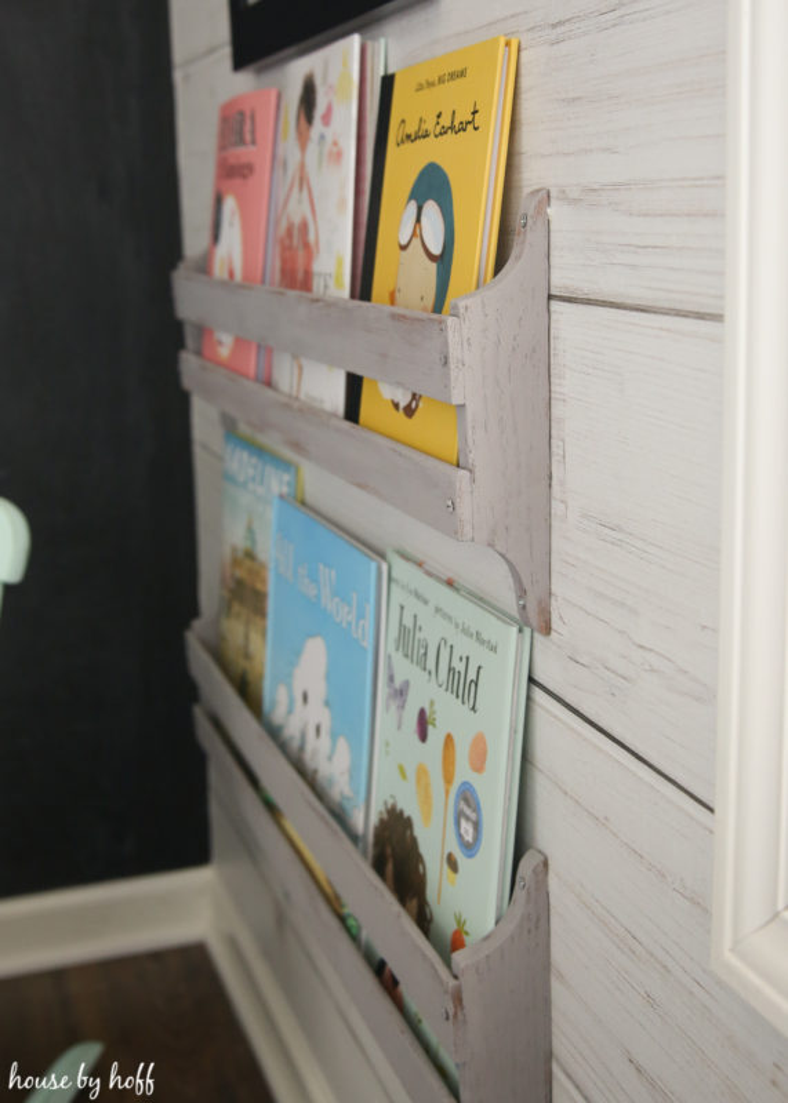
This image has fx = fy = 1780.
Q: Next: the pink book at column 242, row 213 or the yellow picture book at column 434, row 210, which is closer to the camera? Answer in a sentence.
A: Of the yellow picture book at column 434, row 210 and the pink book at column 242, row 213, the one nearer the lens is the yellow picture book.
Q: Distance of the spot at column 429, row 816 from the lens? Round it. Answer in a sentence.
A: Seen from the camera, the spot at column 429, row 816 lies at a depth of 111 centimeters.
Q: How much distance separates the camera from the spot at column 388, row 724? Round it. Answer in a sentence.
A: The z-distance from the camera to the spot at column 388, row 724 is 117 centimeters.
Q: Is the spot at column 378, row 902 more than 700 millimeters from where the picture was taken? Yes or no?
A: yes
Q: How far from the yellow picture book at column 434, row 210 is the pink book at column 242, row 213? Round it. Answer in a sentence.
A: The distance from the pink book at column 242, row 213 to the yellow picture book at column 434, row 210 is 38 centimeters.
